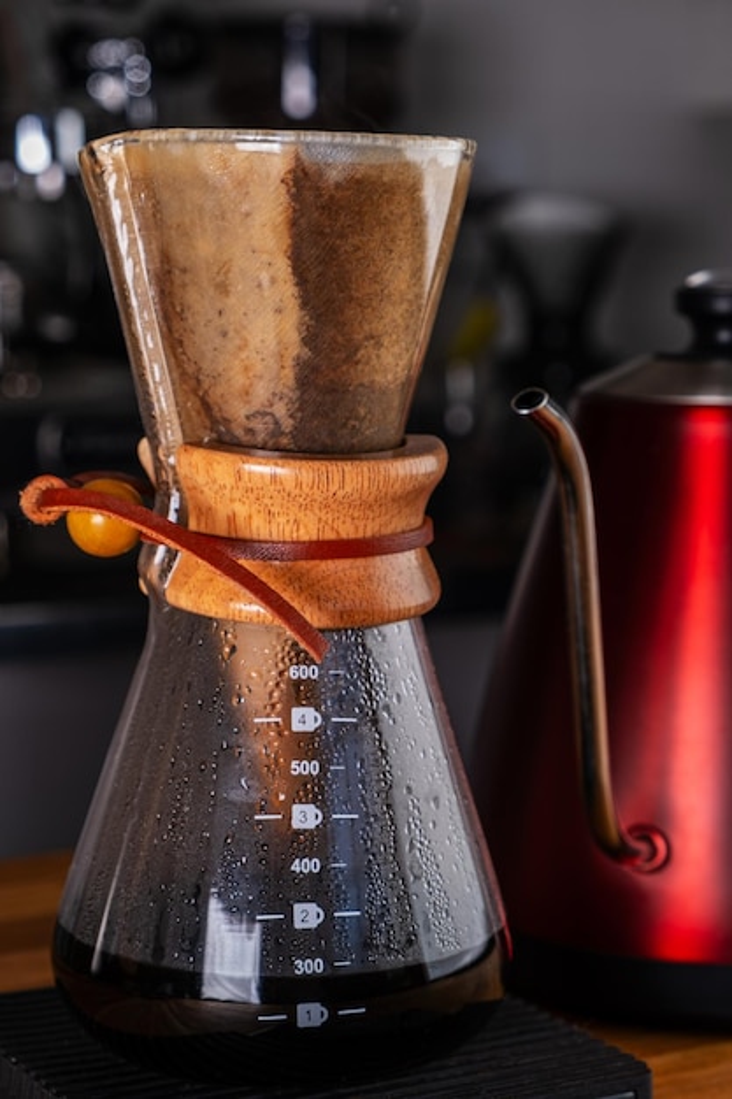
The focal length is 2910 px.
Operator: How long is the glass rim in reality? Reply in plain English.
Robot: around 8.9 cm
Operator: Need to know how long the gooseneck spout is before moving on. Reply in plain English.
Robot: Approximately 12.7 cm.
Operator: Roughly how long would you say the glass carafe is? Reply in plain English.
Robot: 22.3 cm.
